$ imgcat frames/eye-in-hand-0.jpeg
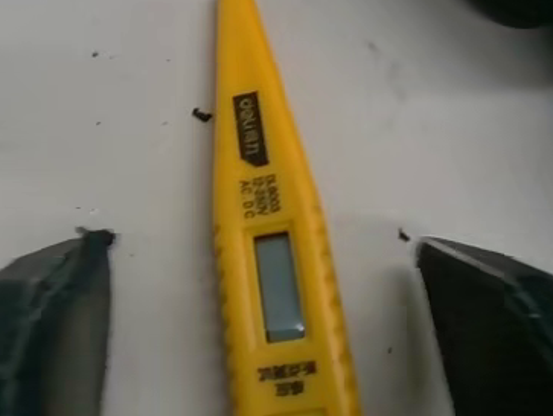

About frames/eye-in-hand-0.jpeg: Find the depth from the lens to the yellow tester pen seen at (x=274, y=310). approximately 9.2 cm
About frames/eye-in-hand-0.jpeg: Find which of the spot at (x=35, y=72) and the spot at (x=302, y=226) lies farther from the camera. the spot at (x=35, y=72)
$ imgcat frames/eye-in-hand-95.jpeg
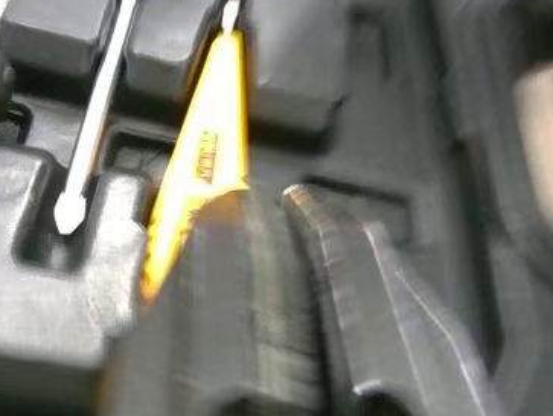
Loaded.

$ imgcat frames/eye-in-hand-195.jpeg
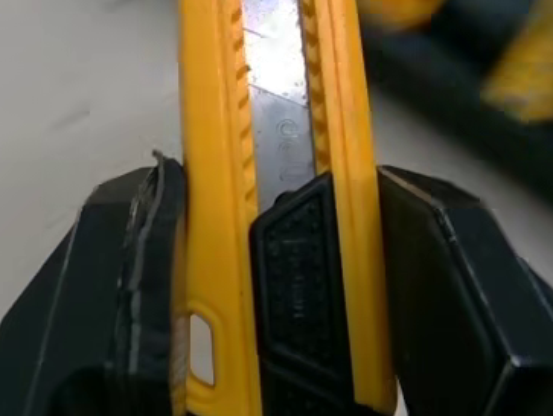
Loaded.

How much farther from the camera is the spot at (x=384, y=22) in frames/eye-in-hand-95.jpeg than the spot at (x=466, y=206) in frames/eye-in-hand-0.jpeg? 3.7 cm
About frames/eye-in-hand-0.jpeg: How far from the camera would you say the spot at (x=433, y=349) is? approximately 10.6 cm
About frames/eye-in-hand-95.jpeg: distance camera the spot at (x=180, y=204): approximately 9.7 cm
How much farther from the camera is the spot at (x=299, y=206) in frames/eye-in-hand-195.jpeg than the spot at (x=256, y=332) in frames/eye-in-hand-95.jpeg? 2.5 cm
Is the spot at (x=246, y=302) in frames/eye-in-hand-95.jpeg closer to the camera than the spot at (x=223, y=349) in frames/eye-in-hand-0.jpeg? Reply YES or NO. YES
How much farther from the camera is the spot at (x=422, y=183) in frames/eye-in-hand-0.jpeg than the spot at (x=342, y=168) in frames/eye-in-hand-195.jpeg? 3.1 cm
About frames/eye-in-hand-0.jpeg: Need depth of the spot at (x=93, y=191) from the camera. approximately 11.4 cm
